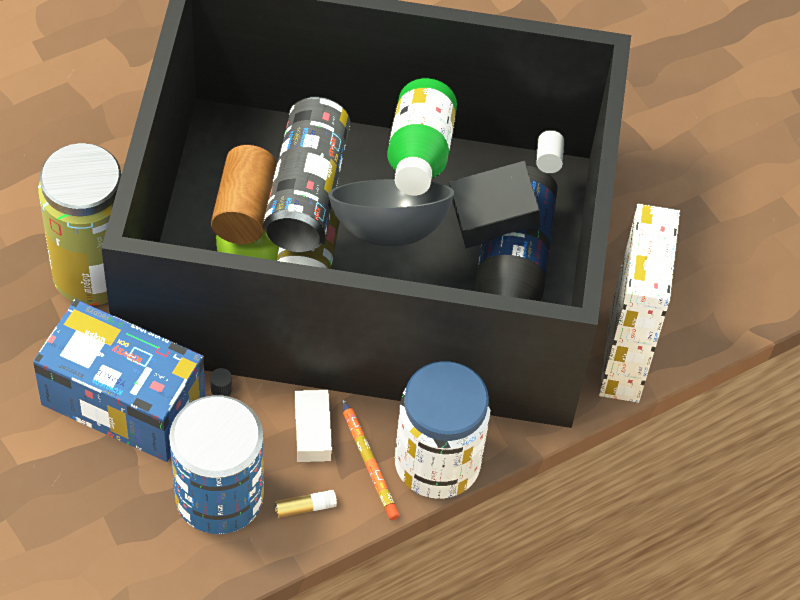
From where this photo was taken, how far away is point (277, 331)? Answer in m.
1.73
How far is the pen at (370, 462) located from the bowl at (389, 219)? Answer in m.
0.21
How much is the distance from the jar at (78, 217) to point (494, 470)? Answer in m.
0.41
